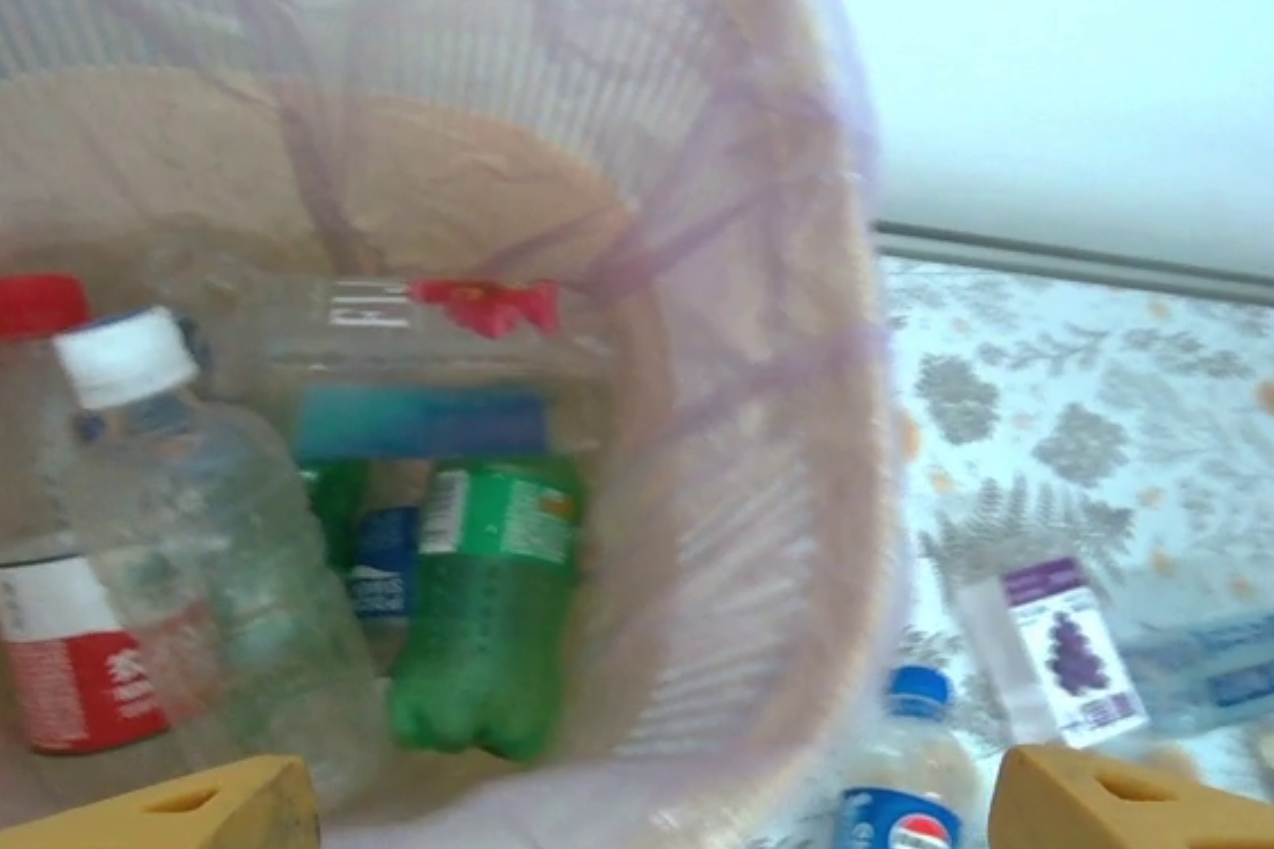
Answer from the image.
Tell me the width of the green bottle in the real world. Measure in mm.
57

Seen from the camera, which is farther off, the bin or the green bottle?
green bottle

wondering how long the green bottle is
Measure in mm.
103

